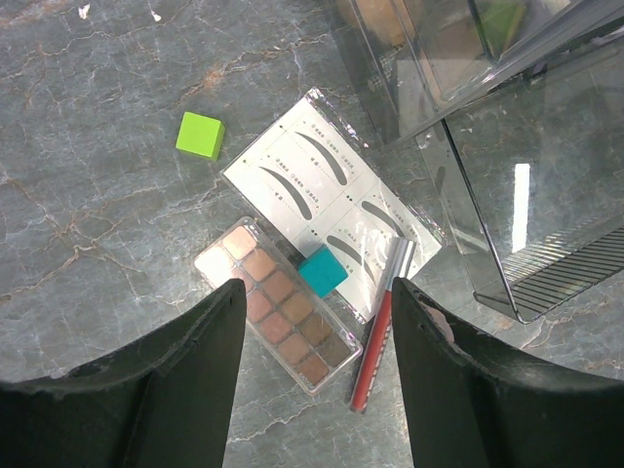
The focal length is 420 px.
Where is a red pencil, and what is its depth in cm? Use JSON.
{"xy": [403, 246], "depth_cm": 31.3}
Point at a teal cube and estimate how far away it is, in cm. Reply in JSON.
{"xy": [323, 272], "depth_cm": 28.5}
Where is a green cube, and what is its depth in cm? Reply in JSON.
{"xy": [202, 129], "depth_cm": 27.4}
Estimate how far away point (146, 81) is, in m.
0.29
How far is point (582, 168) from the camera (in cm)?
33.3
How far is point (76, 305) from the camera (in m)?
0.29
